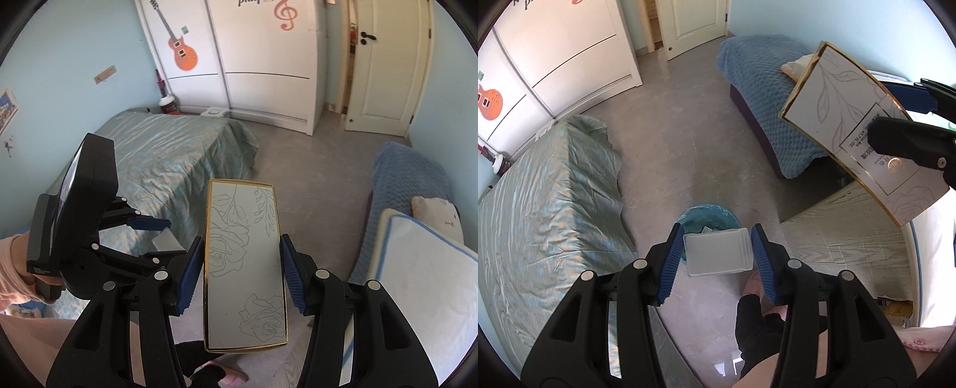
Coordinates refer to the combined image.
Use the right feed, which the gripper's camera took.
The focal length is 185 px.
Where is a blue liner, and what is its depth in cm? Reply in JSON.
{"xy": [708, 216], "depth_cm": 72.2}
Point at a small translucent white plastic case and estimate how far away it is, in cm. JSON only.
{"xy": [717, 254], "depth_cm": 11.5}
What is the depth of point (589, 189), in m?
0.58
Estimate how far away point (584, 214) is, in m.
0.49
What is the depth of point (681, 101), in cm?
110.7
